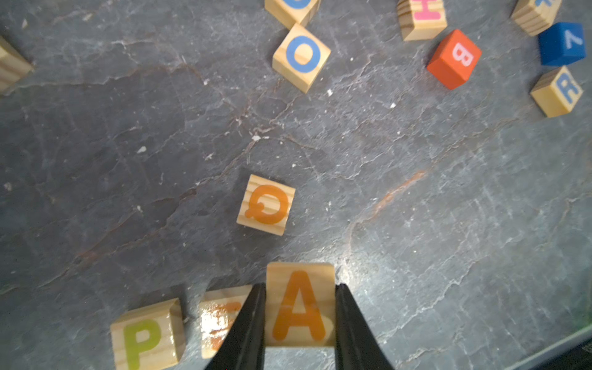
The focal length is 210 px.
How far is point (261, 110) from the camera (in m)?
0.146
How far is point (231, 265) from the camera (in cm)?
13.6
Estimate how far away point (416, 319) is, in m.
0.158
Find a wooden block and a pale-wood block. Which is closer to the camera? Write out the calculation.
Wooden block: at (301, 284), depth ~ 8.4 cm
Pale-wood block: at (220, 305), depth ~ 12.1 cm
Depths: 8.4 < 12.1
Closer: wooden block
